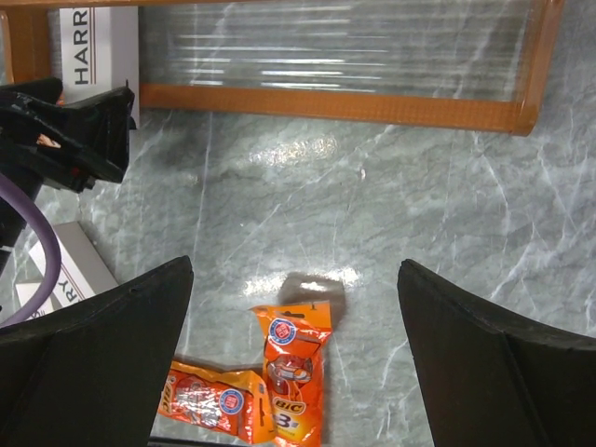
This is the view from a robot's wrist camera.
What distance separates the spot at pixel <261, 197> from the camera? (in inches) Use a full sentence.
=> The range from the camera to the spot at pixel <261, 197> is 13.8 inches.
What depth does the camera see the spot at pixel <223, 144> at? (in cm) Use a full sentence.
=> From the viewpoint of this photo, the spot at pixel <223, 144> is 35.4 centimetres away.
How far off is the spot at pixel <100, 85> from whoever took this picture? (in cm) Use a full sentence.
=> The distance between the lens and the spot at pixel <100, 85> is 31.7 centimetres.
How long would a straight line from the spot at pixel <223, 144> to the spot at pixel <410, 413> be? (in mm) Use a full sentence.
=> Measured in 3D, the distance from the spot at pixel <223, 144> to the spot at pixel <410, 413> is 309 millimetres.
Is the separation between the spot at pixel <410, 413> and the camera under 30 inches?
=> yes
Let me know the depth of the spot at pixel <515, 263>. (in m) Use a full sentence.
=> From the lens, the spot at pixel <515, 263> is about 0.287 metres away.
